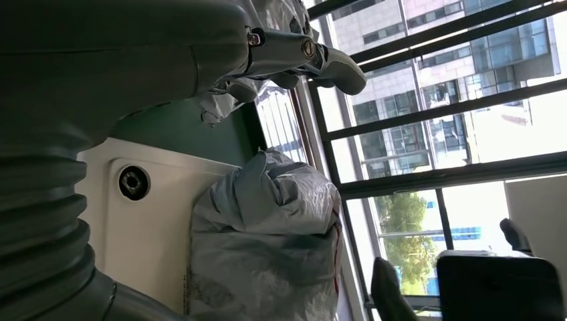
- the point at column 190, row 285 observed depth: 0.30 meters
